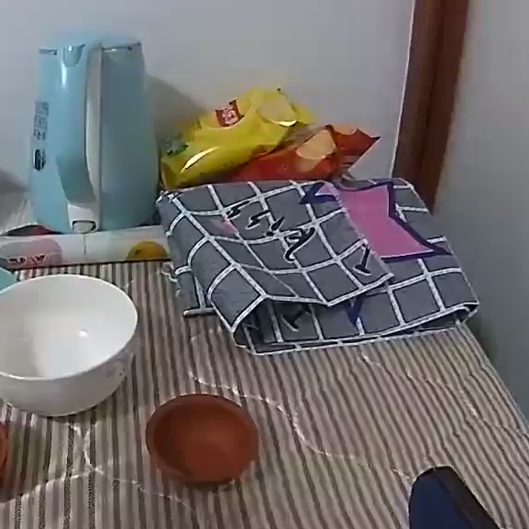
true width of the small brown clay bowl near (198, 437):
0.073 m
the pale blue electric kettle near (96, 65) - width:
0.126 m
